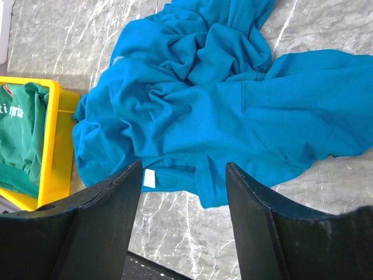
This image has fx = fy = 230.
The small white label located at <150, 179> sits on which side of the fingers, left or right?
left
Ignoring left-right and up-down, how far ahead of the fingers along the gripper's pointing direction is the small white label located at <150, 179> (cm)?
8 cm
